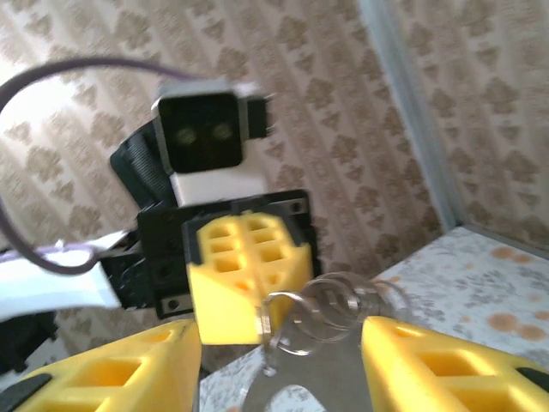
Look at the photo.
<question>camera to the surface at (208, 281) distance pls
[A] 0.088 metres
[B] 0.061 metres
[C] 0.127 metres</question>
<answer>C</answer>
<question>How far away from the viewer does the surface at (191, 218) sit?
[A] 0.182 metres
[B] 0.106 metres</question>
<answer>A</answer>
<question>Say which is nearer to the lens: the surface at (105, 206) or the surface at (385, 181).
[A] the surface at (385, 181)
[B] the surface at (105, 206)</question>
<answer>B</answer>
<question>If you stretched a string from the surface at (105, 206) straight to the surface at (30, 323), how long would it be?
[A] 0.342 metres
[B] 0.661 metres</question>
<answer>A</answer>
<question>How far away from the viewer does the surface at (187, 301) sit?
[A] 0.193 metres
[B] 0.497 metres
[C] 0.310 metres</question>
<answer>A</answer>
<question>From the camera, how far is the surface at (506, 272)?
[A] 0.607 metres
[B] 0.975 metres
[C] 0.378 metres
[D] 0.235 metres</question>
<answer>A</answer>
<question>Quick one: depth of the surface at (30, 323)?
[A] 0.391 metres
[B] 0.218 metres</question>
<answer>A</answer>
